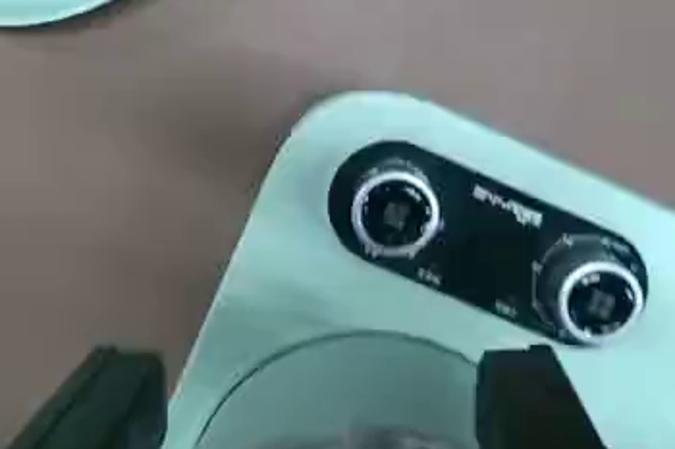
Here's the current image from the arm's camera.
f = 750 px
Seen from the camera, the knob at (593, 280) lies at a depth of 284 mm.
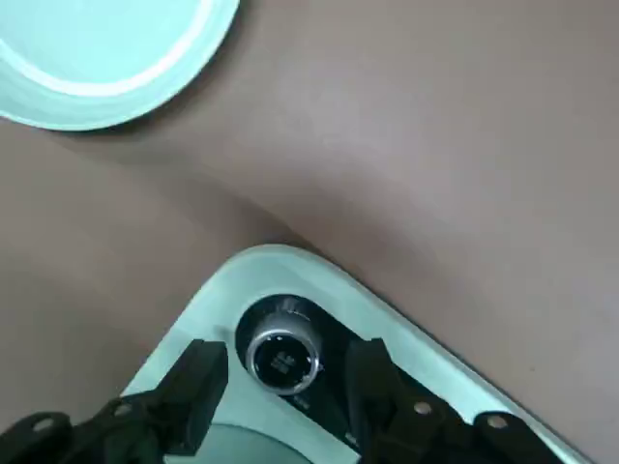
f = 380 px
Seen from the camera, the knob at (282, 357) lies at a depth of 166 mm.
